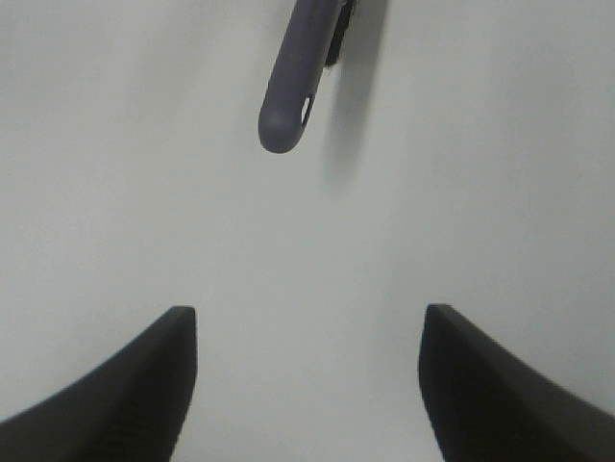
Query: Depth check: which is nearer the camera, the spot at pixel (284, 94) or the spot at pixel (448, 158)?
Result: spot at pixel (284, 94)
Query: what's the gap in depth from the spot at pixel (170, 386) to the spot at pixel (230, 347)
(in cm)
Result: 28.3
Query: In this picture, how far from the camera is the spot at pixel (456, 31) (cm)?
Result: 44.0
